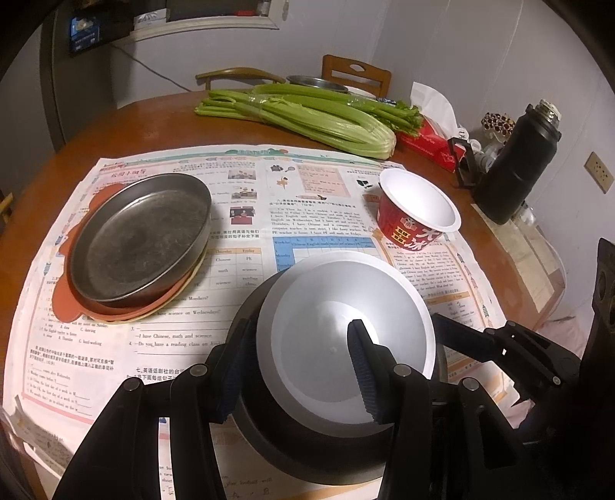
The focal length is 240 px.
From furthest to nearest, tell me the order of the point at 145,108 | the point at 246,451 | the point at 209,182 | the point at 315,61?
the point at 315,61 → the point at 145,108 → the point at 209,182 → the point at 246,451

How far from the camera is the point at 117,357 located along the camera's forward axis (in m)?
0.13

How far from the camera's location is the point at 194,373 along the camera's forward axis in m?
0.08

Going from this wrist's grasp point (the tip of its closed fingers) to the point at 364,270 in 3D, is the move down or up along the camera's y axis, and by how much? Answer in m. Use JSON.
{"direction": "up", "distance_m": 0.030}

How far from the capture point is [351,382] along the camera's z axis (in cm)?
14.6

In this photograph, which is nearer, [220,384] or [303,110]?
[220,384]

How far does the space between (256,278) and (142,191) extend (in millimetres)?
151

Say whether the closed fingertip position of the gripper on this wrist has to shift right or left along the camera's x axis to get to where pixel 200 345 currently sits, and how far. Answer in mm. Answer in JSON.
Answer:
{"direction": "left", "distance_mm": 74}

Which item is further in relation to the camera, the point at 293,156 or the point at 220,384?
the point at 293,156

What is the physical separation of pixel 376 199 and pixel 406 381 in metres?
0.27

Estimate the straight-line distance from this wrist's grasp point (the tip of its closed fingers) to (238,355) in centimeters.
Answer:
4.6

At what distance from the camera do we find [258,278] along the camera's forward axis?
7.67 inches

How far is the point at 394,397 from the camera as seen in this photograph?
71mm

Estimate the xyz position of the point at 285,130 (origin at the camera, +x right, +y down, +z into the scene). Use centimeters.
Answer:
(-3.3, -24.3, 38.8)

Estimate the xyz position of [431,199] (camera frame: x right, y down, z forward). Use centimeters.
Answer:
(16.5, -8.2, 26.6)

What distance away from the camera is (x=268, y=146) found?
33.2 cm

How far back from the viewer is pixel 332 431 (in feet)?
0.31

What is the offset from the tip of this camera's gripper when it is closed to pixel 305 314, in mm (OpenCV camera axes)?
(2, 0, 29)

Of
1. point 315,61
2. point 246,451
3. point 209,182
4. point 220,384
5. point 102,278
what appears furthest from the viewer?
point 315,61

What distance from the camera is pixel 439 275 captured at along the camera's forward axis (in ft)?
0.78

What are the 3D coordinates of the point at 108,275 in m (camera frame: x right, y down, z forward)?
(-0.160, 0.010, 0.146)

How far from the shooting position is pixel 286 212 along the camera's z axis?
0.809ft

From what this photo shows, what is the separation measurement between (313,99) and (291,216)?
277 mm

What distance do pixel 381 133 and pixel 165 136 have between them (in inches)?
14.73

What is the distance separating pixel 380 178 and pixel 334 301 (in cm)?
15.0

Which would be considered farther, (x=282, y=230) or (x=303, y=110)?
(x=303, y=110)

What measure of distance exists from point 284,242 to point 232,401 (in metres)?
0.16
